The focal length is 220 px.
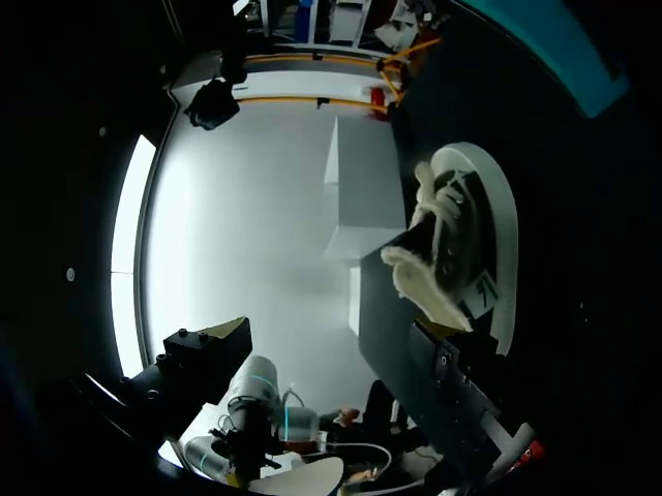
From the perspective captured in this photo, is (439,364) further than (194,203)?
No

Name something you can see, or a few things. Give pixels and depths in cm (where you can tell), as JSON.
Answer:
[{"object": "desk", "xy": [579, 259]}, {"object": "shoe", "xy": [455, 243], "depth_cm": 16.4}]

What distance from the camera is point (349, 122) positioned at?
1.533 feet

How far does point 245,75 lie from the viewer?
1.387 meters

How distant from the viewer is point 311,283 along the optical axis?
5.245ft

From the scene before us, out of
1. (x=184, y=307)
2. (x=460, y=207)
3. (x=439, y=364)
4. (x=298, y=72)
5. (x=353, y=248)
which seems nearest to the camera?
(x=439, y=364)

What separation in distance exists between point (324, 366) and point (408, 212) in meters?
1.503

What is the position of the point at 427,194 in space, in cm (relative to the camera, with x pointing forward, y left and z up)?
(19.9, -9.3, 5.1)

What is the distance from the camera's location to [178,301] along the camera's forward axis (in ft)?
4.765

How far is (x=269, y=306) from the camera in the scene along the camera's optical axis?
1.542 metres

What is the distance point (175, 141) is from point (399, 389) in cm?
257.3

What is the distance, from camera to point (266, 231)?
1.612 meters

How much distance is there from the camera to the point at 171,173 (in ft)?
5.186

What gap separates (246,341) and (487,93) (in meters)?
0.336

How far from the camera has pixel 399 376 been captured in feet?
1.320

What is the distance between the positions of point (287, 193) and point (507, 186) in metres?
1.643

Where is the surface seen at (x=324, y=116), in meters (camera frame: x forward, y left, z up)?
(1.819, 0.087, 1.230)

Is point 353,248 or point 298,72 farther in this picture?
point 298,72
